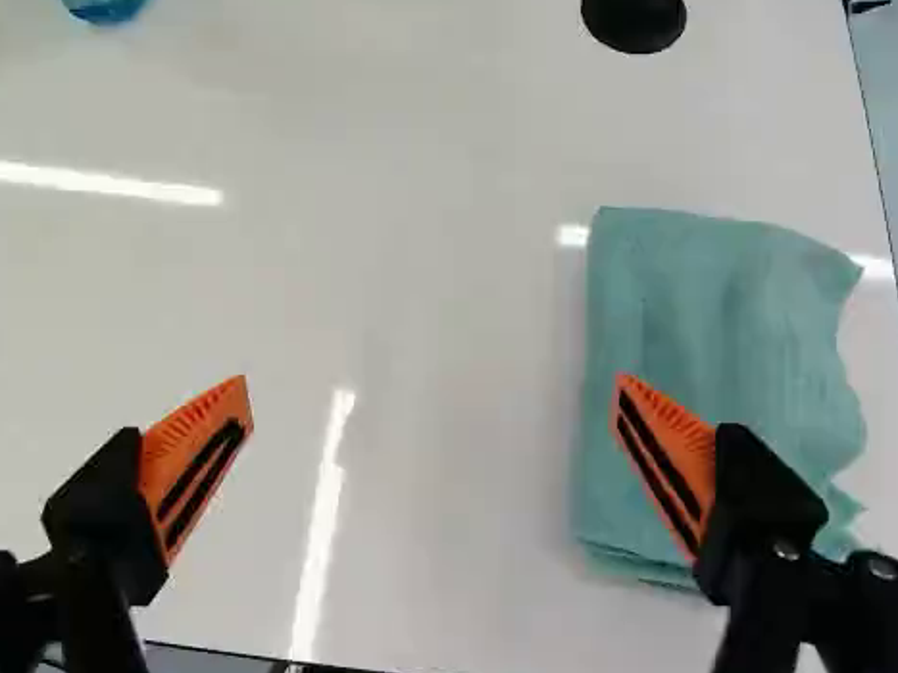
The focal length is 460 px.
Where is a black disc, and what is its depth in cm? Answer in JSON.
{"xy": [631, 8], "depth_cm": 39.6}
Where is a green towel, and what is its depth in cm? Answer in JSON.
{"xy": [718, 310], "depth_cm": 30.0}
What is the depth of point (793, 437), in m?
0.258
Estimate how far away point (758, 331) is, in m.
0.284
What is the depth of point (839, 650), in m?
0.100
